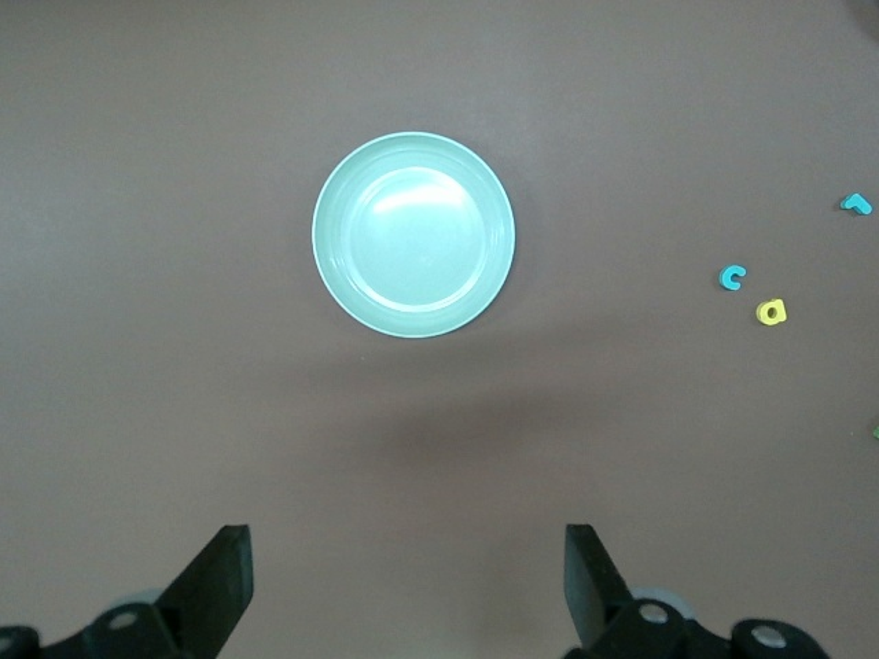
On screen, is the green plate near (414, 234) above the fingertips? Yes
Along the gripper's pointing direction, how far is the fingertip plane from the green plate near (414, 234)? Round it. ~15 inches
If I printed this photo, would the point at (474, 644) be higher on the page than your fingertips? No
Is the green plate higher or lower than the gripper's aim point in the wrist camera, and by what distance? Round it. Up 5 inches
